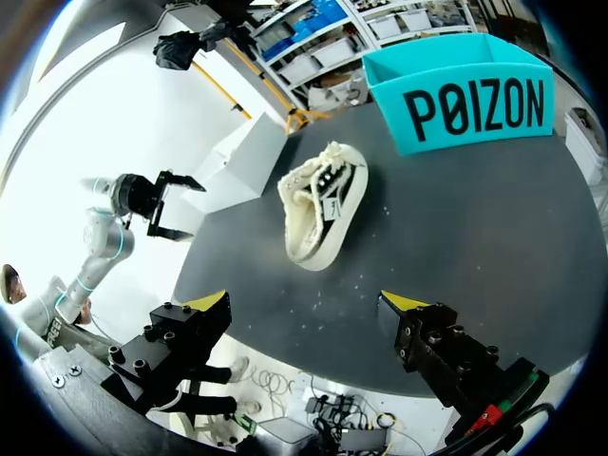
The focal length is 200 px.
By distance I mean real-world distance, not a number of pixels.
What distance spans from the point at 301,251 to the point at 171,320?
0.862 feet

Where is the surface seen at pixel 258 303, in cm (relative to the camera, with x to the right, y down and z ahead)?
(-9.0, 15.0, 36.1)

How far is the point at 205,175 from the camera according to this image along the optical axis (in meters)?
0.786

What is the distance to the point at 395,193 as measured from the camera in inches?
12.26

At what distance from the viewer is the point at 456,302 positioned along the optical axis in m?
0.177

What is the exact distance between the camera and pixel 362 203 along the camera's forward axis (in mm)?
342

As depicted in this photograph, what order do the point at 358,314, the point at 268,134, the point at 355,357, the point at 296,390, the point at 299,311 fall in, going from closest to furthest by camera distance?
1. the point at 355,357
2. the point at 358,314
3. the point at 299,311
4. the point at 268,134
5. the point at 296,390

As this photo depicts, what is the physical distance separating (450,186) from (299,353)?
34.8 cm

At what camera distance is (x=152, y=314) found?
63mm

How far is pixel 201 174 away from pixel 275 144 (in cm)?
37.6

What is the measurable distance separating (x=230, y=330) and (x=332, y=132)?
0.574 meters

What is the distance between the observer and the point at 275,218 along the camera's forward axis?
474 millimetres

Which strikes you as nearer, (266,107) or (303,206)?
(303,206)

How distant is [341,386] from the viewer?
68.9cm

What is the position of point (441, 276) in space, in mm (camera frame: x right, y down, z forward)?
(171, 65, 206)

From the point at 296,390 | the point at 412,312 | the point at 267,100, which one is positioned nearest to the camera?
the point at 412,312

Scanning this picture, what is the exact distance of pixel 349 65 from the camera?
5.982 ft

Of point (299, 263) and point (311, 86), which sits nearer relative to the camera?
point (299, 263)

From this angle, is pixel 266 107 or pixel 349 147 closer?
pixel 349 147

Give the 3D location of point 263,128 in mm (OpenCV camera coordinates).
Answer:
(-138, -321, 601)

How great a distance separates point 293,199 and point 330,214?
0.072 m

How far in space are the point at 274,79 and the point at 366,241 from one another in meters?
2.473

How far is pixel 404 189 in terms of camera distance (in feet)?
0.998
